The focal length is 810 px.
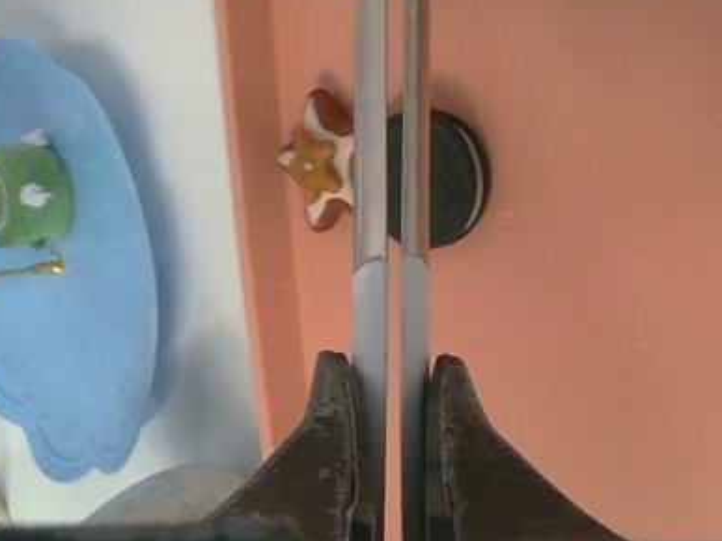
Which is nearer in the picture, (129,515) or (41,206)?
(129,515)

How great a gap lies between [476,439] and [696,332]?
0.148 metres

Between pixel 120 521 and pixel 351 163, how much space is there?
7.47 inches

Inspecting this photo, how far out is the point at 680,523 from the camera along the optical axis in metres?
0.238

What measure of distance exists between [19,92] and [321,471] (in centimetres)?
44.8

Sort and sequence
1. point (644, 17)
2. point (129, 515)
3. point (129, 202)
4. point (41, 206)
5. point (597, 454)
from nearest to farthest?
point (644, 17) < point (597, 454) < point (129, 515) < point (129, 202) < point (41, 206)

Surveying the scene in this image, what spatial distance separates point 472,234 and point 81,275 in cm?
29.2

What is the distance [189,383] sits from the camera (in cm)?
43.1

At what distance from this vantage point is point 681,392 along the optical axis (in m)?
0.231

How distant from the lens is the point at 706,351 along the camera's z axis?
0.733 feet

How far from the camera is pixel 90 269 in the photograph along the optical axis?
47.4 centimetres

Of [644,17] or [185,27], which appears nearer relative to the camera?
[644,17]

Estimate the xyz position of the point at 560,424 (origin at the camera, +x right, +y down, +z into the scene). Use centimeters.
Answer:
(6.6, 5.1, 26.2)

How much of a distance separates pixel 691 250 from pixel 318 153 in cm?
13.5

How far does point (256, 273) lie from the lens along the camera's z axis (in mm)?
324

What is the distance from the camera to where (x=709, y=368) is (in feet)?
0.734

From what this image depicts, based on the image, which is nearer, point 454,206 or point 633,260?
point 633,260

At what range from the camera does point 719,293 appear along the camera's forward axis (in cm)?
21.8

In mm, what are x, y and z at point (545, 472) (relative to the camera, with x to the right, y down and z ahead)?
(63, 69, 269)

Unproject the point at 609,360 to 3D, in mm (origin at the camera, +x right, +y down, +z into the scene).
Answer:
(77, 28, 246)

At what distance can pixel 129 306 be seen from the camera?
0.448m

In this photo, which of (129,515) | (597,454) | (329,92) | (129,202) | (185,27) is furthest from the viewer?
(129,202)

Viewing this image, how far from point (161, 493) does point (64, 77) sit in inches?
8.74
